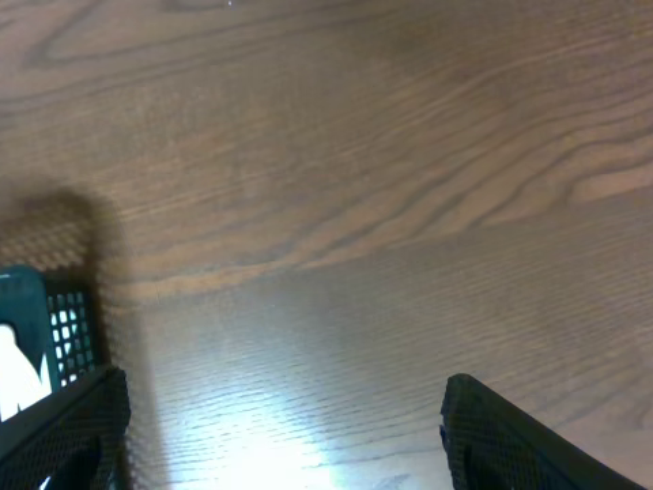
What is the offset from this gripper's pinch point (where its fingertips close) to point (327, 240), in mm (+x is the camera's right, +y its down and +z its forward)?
(9, -38, 275)

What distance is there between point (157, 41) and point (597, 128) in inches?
14.66

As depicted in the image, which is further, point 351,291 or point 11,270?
point 351,291

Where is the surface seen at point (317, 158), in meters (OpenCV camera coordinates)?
(-0.008, -0.072, 0.371)

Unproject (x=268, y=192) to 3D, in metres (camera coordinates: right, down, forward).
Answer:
(-0.050, -0.044, 0.371)

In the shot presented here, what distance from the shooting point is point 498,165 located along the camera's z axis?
36.7 cm

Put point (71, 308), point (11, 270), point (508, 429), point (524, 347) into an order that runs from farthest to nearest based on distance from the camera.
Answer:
point (524, 347)
point (71, 308)
point (11, 270)
point (508, 429)

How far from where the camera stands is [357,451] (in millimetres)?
365

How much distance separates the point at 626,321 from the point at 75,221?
462 millimetres

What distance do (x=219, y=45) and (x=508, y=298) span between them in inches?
12.59

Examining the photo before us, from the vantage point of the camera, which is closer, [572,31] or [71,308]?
[71,308]

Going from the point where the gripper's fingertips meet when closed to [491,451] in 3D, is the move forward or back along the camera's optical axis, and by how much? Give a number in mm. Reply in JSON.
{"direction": "back", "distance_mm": 17}

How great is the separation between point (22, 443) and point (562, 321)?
0.382 meters

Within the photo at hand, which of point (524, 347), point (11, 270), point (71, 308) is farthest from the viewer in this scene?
point (524, 347)

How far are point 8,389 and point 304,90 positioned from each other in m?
0.362

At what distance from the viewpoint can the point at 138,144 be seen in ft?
1.230

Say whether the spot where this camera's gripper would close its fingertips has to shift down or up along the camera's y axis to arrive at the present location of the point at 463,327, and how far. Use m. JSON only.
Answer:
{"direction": "down", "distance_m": 0.031}

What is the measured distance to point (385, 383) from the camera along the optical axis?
14.39 inches

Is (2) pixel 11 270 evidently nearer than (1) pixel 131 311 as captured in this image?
Yes

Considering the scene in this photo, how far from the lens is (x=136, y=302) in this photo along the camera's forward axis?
1.220ft

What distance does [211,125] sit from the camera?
37.3 cm

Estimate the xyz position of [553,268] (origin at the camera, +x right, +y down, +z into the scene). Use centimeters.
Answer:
(17.6, 1.9, 36.4)

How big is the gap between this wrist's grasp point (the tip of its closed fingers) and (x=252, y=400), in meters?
0.295

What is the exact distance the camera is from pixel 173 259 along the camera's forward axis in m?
0.372

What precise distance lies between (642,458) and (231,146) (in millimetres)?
404

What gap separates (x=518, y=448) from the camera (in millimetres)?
69

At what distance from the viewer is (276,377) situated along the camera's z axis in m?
0.368
